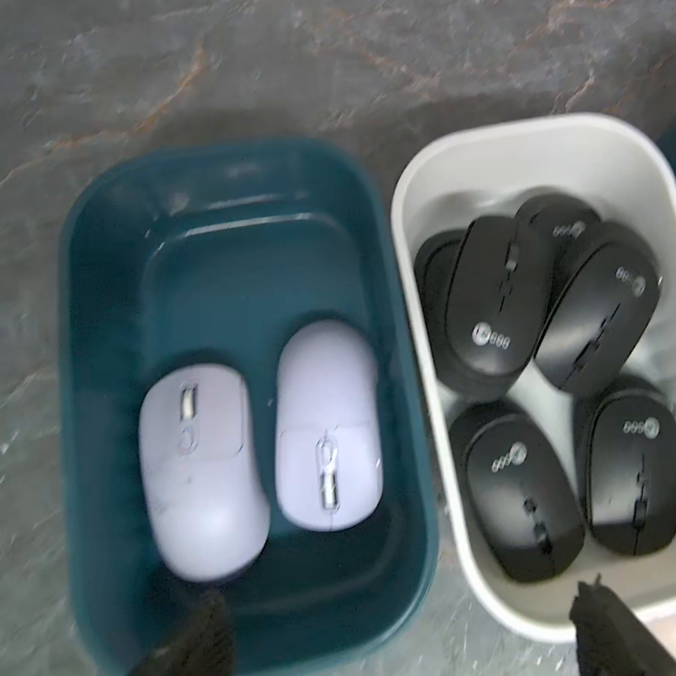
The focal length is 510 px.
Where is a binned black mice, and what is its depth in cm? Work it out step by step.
Pixel: (607, 272)
Edge pixels: (552, 287), (643, 332)
Span in pixels = √((643 − 552)² + (332 − 287)²) = 102 px
Physical span ≈ 5.8 cm
Depth = focal length × physical span ÷ span in pixels = 510 × 5.8 ÷ 102 = 29.0 cm
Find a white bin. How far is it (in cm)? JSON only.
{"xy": [476, 174], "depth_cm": 31.0}
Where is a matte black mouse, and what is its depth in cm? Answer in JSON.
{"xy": [627, 443], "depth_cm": 28.5}
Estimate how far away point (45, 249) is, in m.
0.320
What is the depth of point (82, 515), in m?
0.231
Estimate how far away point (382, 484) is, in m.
0.282
